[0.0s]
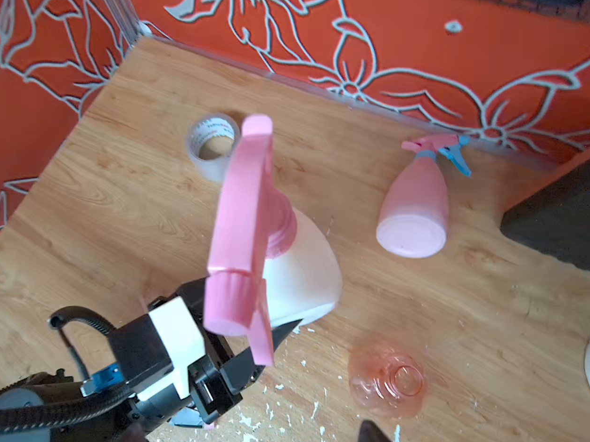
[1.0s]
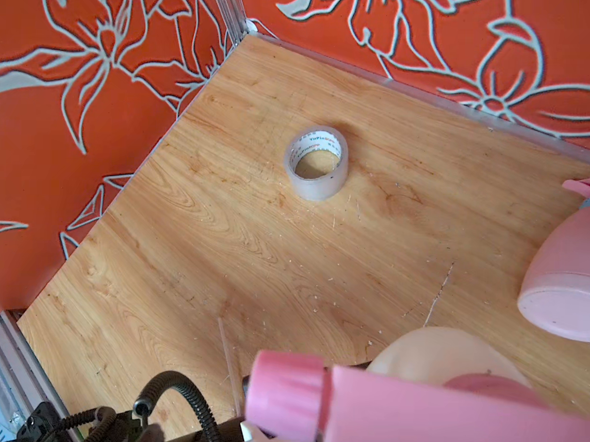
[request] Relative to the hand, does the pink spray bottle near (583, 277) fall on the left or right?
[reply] Right
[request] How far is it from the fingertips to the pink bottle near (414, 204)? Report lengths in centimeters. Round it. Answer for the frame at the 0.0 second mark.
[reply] 37 cm
